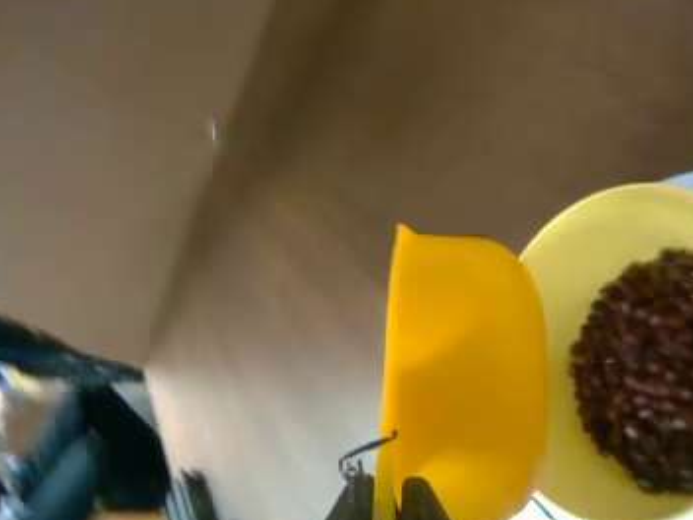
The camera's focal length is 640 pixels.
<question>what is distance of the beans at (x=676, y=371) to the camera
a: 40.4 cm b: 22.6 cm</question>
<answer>b</answer>
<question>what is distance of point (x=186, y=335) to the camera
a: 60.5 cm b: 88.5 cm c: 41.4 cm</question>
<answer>b</answer>
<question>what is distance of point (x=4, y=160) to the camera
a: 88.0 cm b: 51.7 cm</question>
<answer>a</answer>
